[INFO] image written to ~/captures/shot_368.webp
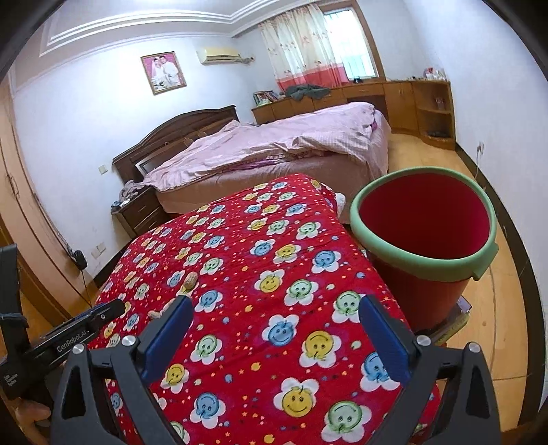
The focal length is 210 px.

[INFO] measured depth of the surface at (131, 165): 70.0 inches
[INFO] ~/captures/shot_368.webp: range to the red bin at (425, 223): 14.0 inches
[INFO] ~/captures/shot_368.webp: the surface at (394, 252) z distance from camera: 8.3 inches
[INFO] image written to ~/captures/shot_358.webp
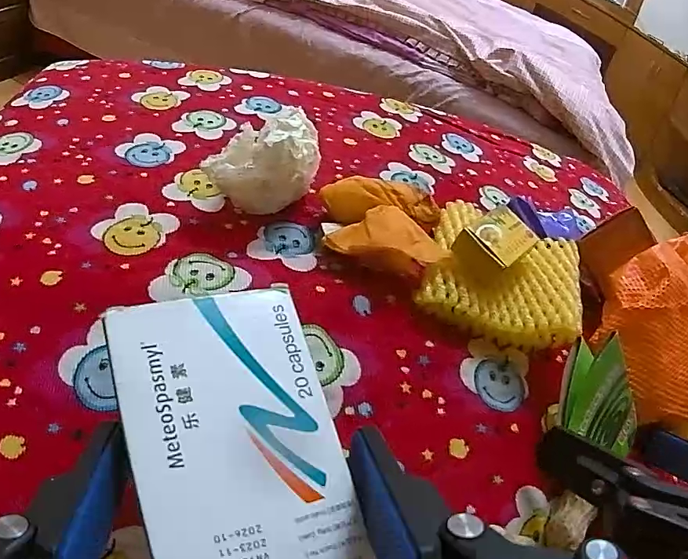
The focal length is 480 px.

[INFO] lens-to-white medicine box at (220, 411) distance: 4.0 inches
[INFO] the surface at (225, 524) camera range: 3.5 inches
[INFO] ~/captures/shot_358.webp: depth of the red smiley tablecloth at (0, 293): 6.1 inches
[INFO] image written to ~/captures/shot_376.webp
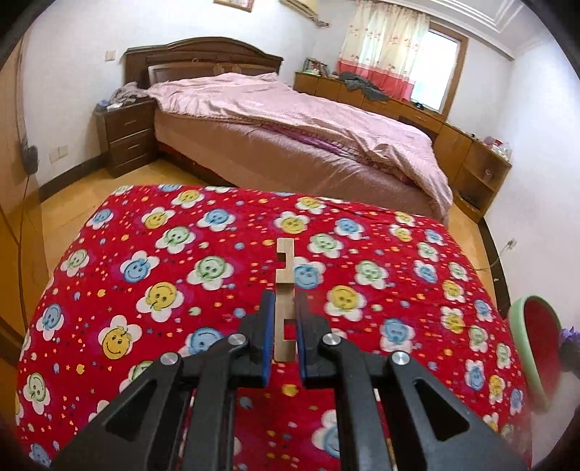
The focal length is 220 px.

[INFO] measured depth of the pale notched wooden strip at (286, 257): 5.3 inches
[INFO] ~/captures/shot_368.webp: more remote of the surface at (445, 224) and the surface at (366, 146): the surface at (366, 146)
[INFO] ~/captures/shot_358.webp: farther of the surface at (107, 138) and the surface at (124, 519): the surface at (107, 138)
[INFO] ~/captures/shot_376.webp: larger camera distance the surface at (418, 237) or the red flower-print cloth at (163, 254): the surface at (418, 237)
